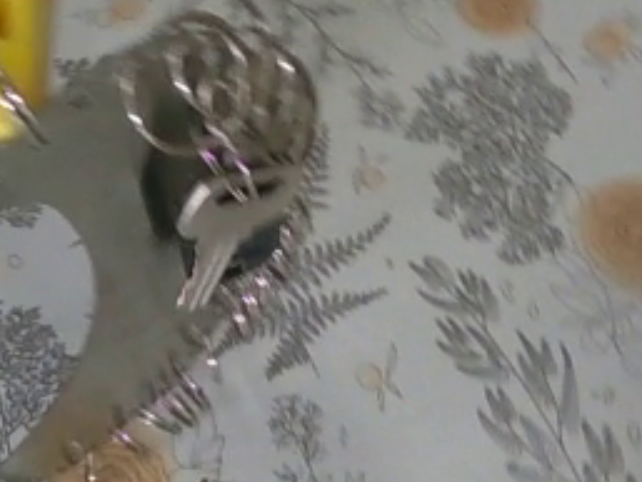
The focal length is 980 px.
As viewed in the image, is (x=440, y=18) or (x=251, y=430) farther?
(x=440, y=18)

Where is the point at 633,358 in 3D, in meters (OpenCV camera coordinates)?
(0.097, 0.037, 0.322)

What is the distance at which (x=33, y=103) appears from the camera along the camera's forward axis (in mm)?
142

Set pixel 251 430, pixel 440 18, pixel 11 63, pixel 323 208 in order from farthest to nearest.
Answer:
pixel 440 18, pixel 323 208, pixel 251 430, pixel 11 63

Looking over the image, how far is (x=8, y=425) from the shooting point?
1.026 ft

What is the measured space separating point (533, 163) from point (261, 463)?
142 mm

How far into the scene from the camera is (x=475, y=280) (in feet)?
1.10

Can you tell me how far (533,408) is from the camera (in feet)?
1.03

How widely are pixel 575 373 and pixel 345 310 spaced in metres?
0.07

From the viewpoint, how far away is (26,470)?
0.31 metres

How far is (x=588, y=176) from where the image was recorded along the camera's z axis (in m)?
0.35

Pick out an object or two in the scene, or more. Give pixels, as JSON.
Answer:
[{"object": "keyring", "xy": [118, 188]}]

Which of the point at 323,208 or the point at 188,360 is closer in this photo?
the point at 188,360

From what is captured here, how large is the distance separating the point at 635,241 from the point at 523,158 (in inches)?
1.84

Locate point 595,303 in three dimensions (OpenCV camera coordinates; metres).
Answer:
(0.088, 0.020, 0.330)

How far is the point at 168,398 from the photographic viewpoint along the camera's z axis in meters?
0.32

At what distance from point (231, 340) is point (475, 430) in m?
0.08

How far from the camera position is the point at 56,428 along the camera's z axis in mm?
312
